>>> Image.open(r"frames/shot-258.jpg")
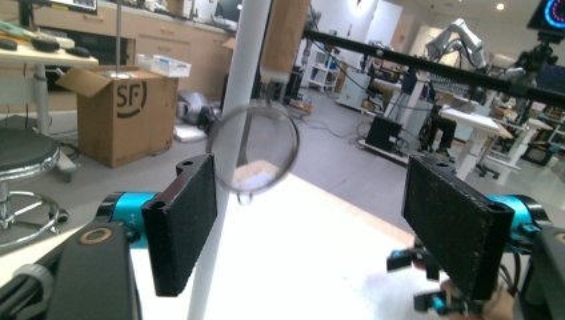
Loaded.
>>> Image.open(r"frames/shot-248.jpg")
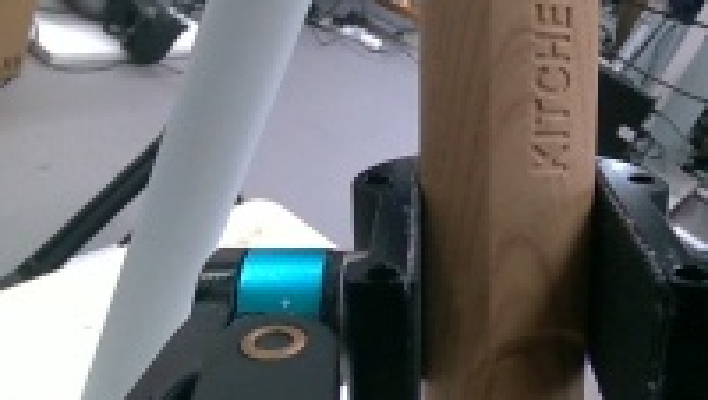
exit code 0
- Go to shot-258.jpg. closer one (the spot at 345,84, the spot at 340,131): spot at 340,131
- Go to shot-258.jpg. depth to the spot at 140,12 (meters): 2.3
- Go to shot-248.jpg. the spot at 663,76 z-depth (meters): 3.2
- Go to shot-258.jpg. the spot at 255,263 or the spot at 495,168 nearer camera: spot at 255,263
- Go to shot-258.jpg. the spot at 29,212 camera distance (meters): 1.2
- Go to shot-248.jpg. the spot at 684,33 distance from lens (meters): 3.2
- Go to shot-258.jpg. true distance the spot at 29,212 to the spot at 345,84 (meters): 4.8
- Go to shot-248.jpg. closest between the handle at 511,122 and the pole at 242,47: handle
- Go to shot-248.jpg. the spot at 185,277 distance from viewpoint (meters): 0.2
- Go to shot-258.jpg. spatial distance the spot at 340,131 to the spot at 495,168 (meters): 2.4
